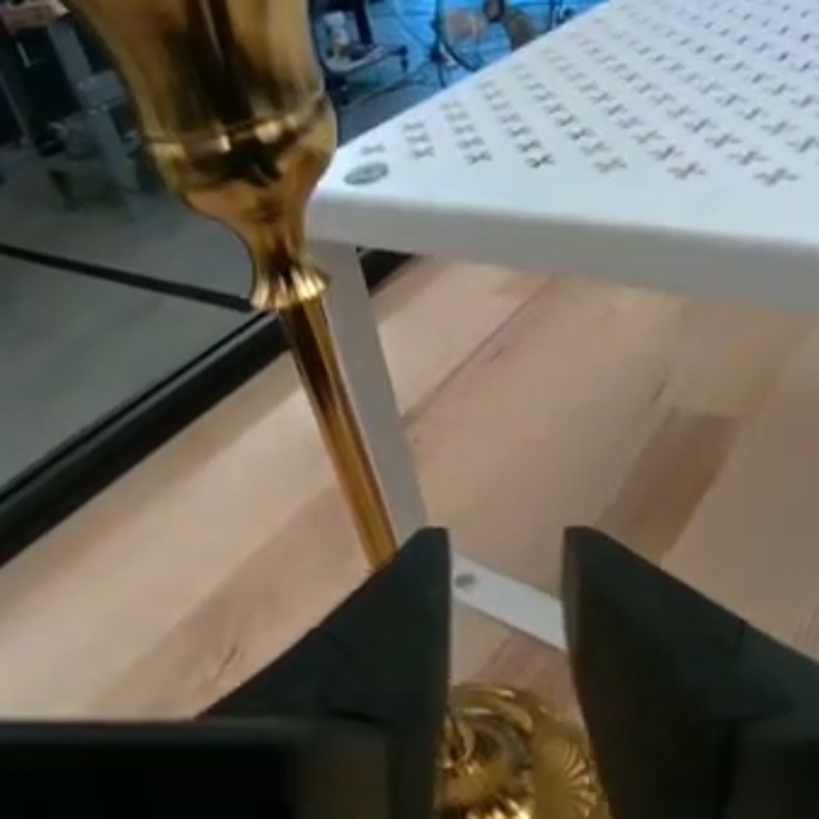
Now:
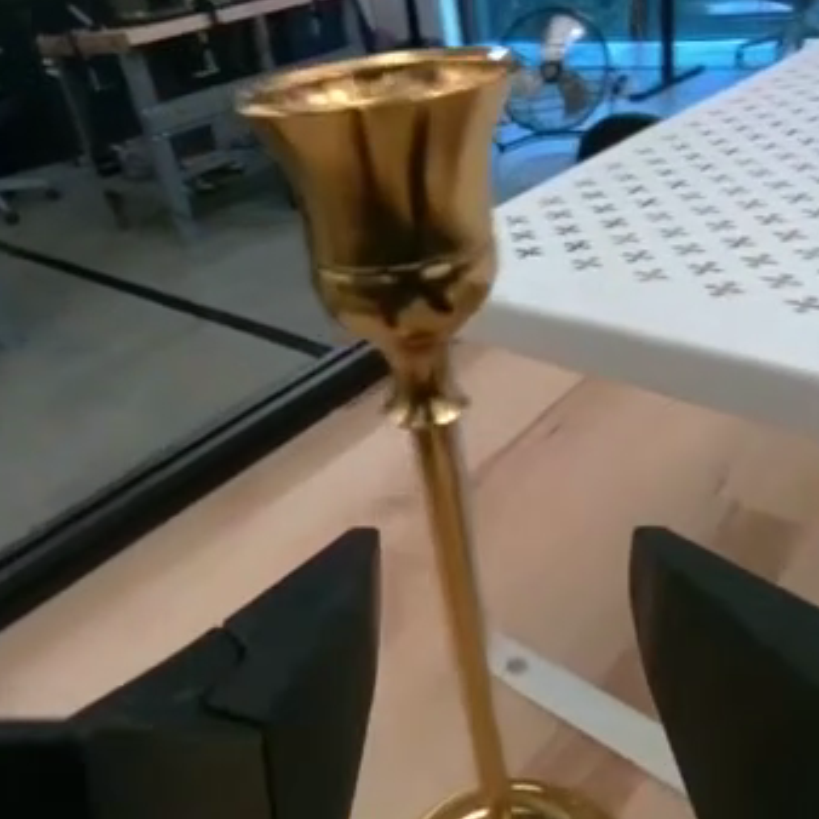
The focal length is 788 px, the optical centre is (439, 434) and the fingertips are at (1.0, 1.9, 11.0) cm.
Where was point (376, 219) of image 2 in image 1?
[194, 65]
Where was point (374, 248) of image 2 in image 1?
[198, 105]
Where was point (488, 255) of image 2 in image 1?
[323, 117]
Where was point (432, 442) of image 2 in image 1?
[308, 322]
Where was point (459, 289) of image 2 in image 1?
[294, 155]
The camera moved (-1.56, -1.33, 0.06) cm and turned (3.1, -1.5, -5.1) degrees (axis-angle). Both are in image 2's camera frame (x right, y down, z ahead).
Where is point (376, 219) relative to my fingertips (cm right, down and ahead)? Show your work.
Match in image 1: (194, 65)
Lens distortion: small
Without the rotation = (194, 65) rotated by (-3.1, 1.5, 5.1) degrees = (253, 100)
Disparity in x = 253 - 376 = -123 px
Pixels from centre = 253 - 439 = -186 px
Depth = (focal length * move right - pixels from centre * move ahead) / disparity = (788 * (-1.56) - (-186) * 0.06) / (-123) = (-1229.28 - (-11.16)) / (-123) = -1218.12 / (-123) = 9.9 cm
Right of the camera = (x - centre x) * depth / focal length = (376 - 439) * 9.9 / 788 = -0.8 cm
Down from the camera = (y - centre y) * depth / focal length = (219 - 434) * 9.9 / 788 = -2.7 cm
Offset = (right, down, depth) - fingertips = (-0.8, -2.7, 9.9) - (1.0, 1.9, 11.0) = (-1.8, -4.6, -1.1) cm
Would closing now pinch that exact spot? no
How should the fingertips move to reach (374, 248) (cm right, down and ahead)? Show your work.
Match in image 1: (198, 105)
Lens distortion: small
Without the rotation = (198, 105) rotated by (-3.1, 1.5, 5.1) degrees = (253, 138)
Disparity in x = 253 - 374 = -121 px
Pixels from centre = 253 - 439 = -186 px
Depth = (focal length * move right - pixels from centre * move ahead) / disparity = (788 * (-1.56) - (-186) * 0.06) / (-121) = (-1229.28 - (-11.16)) / (-121) = -1218.12 / (-121) = 10.1 cm
Right of the camera = (x - centre x) * depth / focal length = (374 - 439) * 10.1 / 788 = -0.8 cm
Down from the camera = (y - centre y) * depth / focal length = (248 - 434) * 10.1 / 788 = -2.4 cm
Offset = (right, down, depth) - fingertips = (-0.8, -2.4, 10.1) - (1.0, 1.9, 11.0) = (-1.8, -4.3, -0.9) cm
Would closing now pinch that exact spot? no
